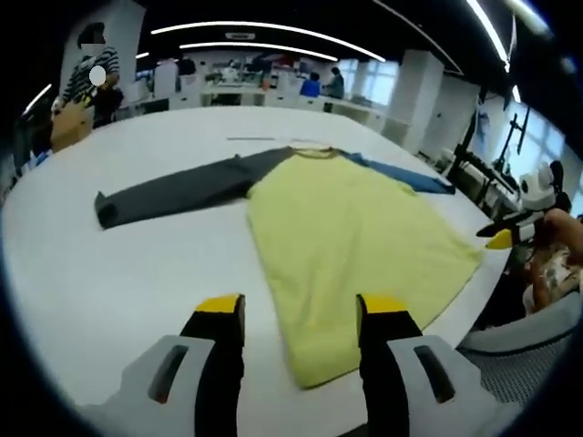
> How much more depth does the spot at 383,175 have than the spot at 157,172? Use a full sentence.
The range offset of the spot at 383,175 beyond the spot at 157,172 is 13.4 centimetres.
> Tell me the distance from the viewpoint to the spot at 455,139. Use a full sentence.
Relative to the camera, the spot at 455,139 sits at a depth of 290.5 centimetres.
> How much farther into the scene does the spot at 349,59 lie than the spot at 198,290? Use a full sentence.
Seen from the camera, the spot at 349,59 lies further off than the spot at 198,290 by about 417.7 centimetres.
